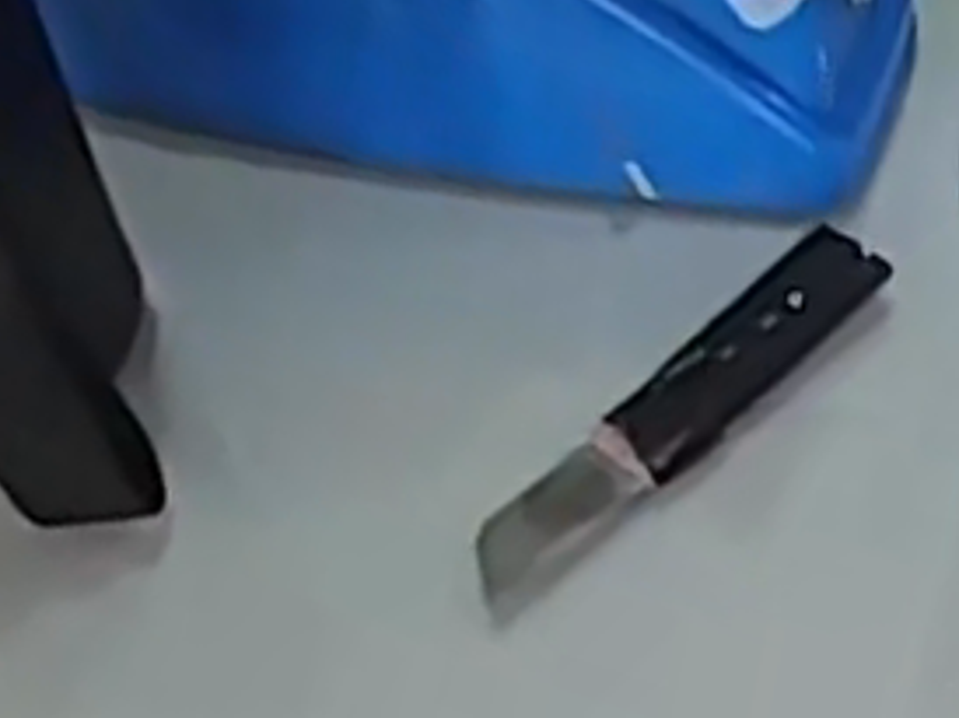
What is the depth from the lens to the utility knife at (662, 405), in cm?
43.8
